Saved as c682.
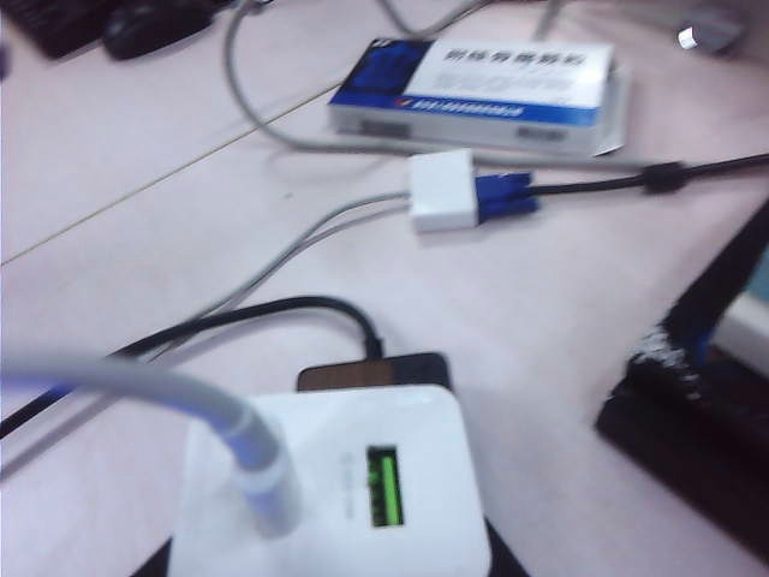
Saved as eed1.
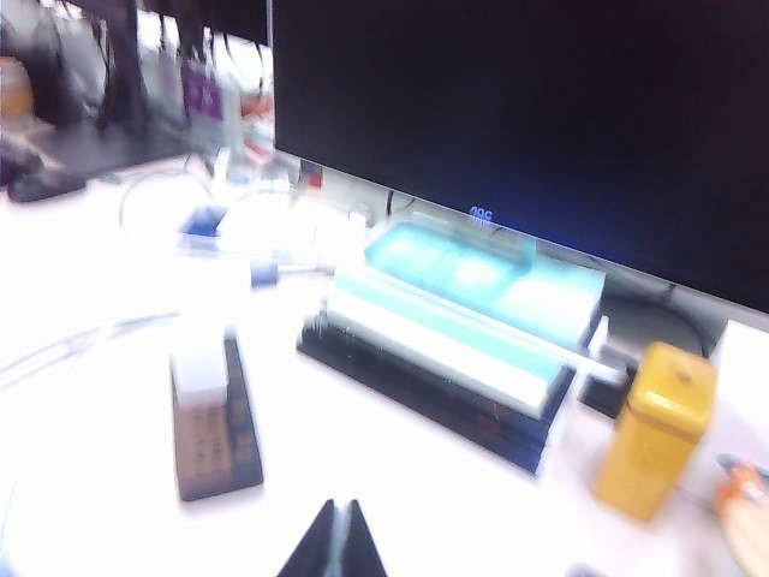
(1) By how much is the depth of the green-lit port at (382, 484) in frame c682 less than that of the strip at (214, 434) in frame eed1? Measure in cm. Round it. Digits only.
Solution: 42
